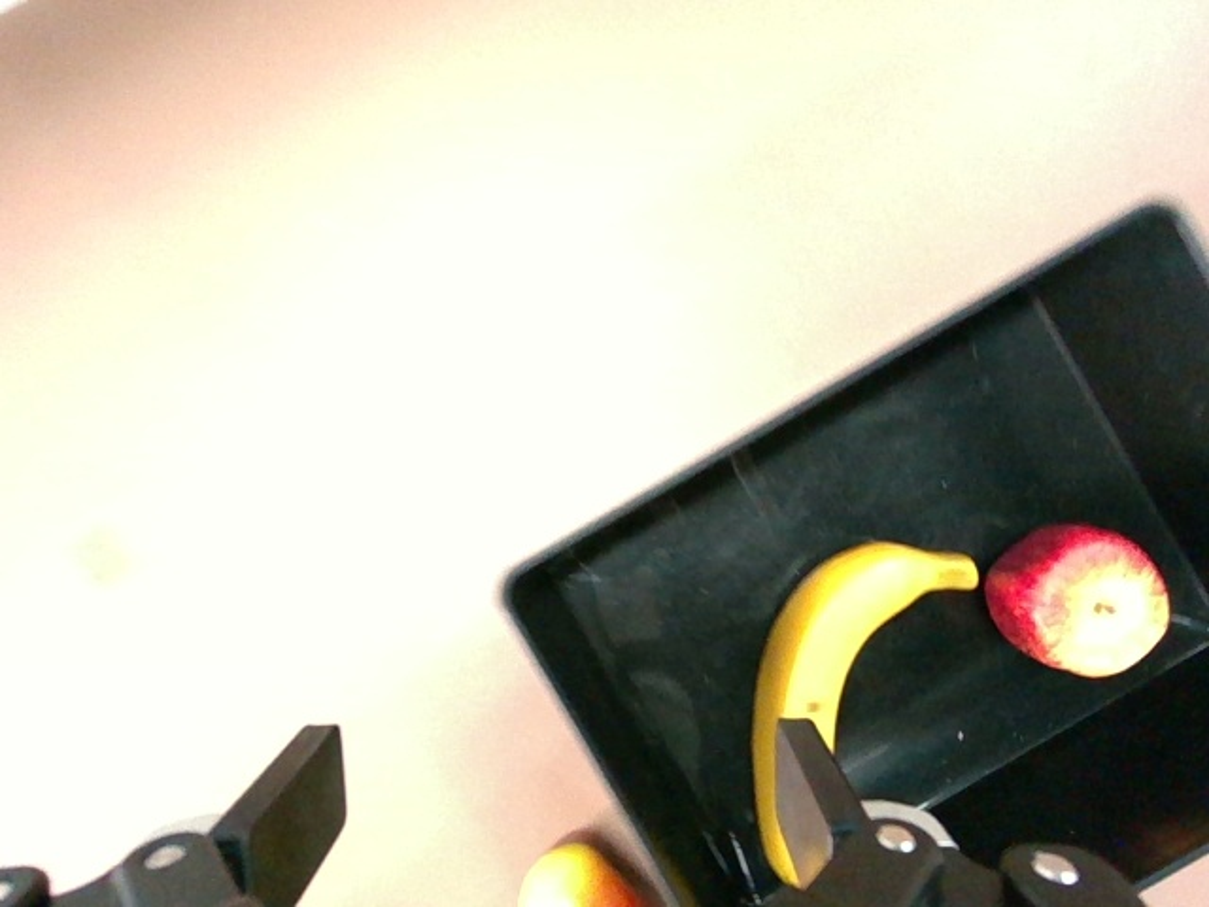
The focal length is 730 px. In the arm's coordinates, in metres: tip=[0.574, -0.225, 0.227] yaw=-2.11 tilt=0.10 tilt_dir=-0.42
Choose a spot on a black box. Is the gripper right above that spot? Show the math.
Black box: at (626, 624)
Going straight down, the gripper lands at: (597, 582)
Error right in the picture ≈ 0.015 m
Error up in the picture ≈ -0.023 m
Picture right, in the arm's axes = (cos(yaw), sin(yaw)) = (cos(-2.11), sin(-2.11)) = (-0.513, -0.858)
Picture up, in the arm's axes = (-sin(yaw), cos(yaw)) = (0.858, -0.513)
Move = error right · picture right + error up · picture up = 0.015 · (-0.513, -0.858) + (-0.023) · (0.858, -0.513) = (-0.027, -0.001) m
Goal = tip + move = (0.574, -0.225) + (-0.027, -0.001) = (0.547, -0.226) m
Distance to move = √((-0.027)² + (-0.001)²) = 0.027 m
Lined up (within 0.02 m)? 0.027 ≥ 0.02, so no
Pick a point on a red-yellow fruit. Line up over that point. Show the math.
Red-yellow fruit: at (575, 881)
Going straight down, the gripper lands at: (597, 582)
Error right in the picture ≈ -0.012 m
Error up in the picture ≈ -0.141 m
Picture right, in the arm's axes = (cos(yaw), sin(yaw)) = (cos(-2.11), sin(-2.11)) = (-0.513, -0.858)
Picture up, in the arm's axes = (-sin(yaw), cos(yaw)) = (0.858, -0.513)
Move = error right · picture right + error up · picture up = -0.012 · (-0.513, -0.858) + (-0.141) · (0.858, -0.513) = (-0.115, 0.083) m
Goal = tip + move = (0.574, -0.225) + (-0.115, 0.083) = (0.459, -0.142) m
Distance to move = √((-0.115)² + 0.083²) = 0.142 m
Lined up to begin with (within 0.02 m)? 0.142 ≥ 0.02, so no
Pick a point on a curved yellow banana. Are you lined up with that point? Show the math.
Curved yellow banana: at (817, 632)
Going straight down, the gripper lands at: (597, 582)
Error right in the picture ≈ 0.108 m
Error up in the picture ≈ -0.021 m
Picture right, in the arm's axes = (cos(yaw), sin(yaw)) = (cos(-2.11), sin(-2.11)) = (-0.513, -0.858)
Picture up, in the arm's axes = (-sin(yaw), cos(yaw)) = (0.858, -0.513)
Move = error right · picture right + error up · picture up = 0.108 · (-0.513, -0.858) + (-0.021) · (0.858, -0.513) = (-0.073, -0.082) m
Goal = tip + move = (0.574, -0.225) + (-0.073, -0.082) = (0.501, -0.307) m
Distance to move = √((-0.073)² + (-0.082)²) = 0.110 m
Lined up (within 0.02 m)? 0.110 ≥ 0.02, so no
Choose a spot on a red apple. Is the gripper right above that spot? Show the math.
Red apple: at (1077, 601)
Going straight down, the gripper lands at: (597, 582)
Error right in the picture ≈ 0.221 m
Error up in the picture ≈ -0.004 m
Picture right, in the arm's axes = (cos(yaw), sin(yaw)) = (cos(-2.11), sin(-2.11)) = (-0.513, -0.858)
Picture up, in the arm's axes = (-sin(yaw), cos(yaw)) = (0.858, -0.513)
Move = error right · picture right + error up · picture up = 0.221 · (-0.513, -0.858) + (-0.004) · (0.858, -0.513) = (-0.117, -0.188) m
Goal = tip + move = (0.574, -0.225) + (-0.117, -0.188) = (0.457, -0.413) m
Distance to move = √((-0.117)² + (-0.188)²) = 0.221 m
Lined up (within 0.02 m)? 0.221 ≥ 0.02, so no
